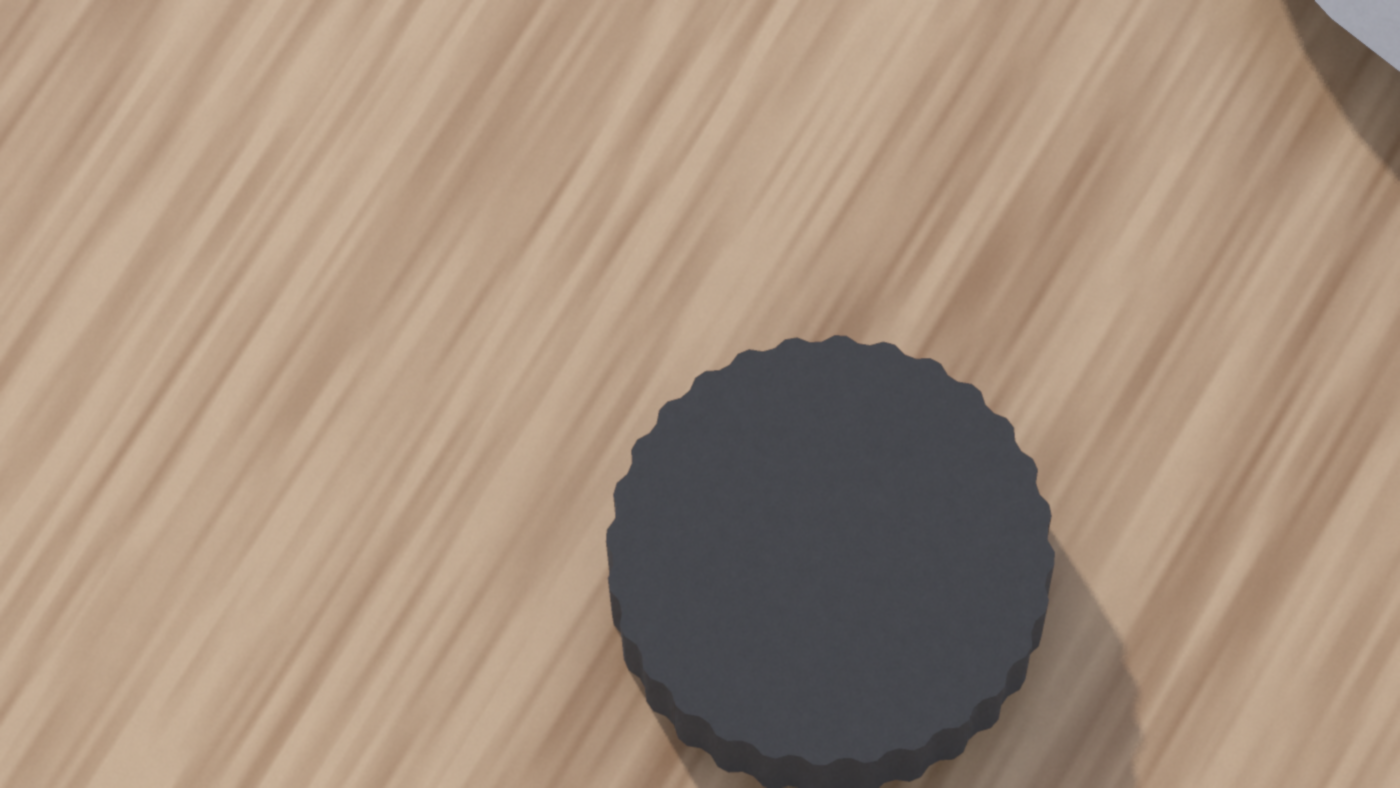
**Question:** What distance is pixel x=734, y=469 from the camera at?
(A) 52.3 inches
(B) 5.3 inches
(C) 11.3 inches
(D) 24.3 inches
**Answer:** (D)

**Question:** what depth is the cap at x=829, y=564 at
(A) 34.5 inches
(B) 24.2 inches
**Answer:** (B)

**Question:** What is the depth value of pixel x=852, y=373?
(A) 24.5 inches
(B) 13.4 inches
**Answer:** (A)

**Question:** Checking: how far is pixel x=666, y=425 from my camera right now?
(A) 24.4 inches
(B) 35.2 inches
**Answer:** (A)

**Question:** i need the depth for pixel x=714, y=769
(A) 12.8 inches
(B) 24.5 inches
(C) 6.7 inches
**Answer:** (B)

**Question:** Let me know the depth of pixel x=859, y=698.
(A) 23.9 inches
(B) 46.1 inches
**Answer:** (A)

